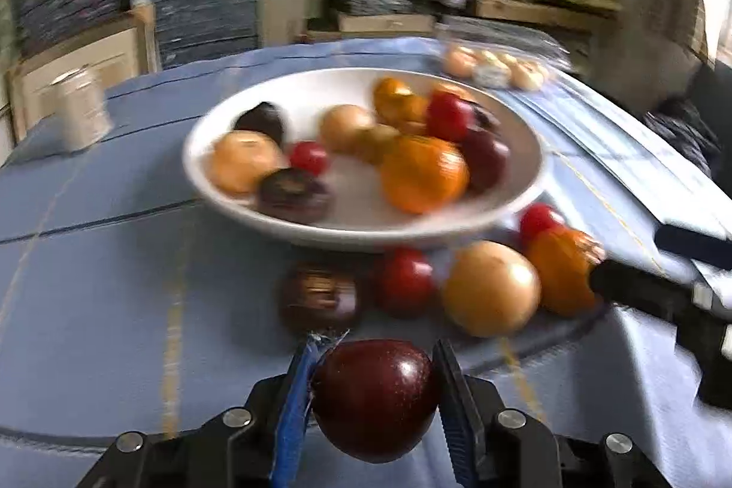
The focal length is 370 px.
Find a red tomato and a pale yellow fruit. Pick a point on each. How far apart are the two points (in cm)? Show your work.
Red tomato: pixel (403, 282), depth ≈ 16.4 cm
Pale yellow fruit: pixel (490, 288), depth ≈ 15.3 cm
Gap in the image plane ≈ 3.7 cm
Depth gap = 16.4 − 15.3 = 1.1 cm
Distance = √(gap in the image plane² + depth gap²) = √(3.7² + 1.1²) = 3.9 cm
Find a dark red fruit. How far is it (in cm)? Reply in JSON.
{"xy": [374, 399], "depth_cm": 9.7}
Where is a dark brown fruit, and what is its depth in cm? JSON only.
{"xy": [318, 297], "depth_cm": 15.6}
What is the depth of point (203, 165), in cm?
21.2
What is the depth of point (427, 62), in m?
0.48
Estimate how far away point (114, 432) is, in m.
0.12
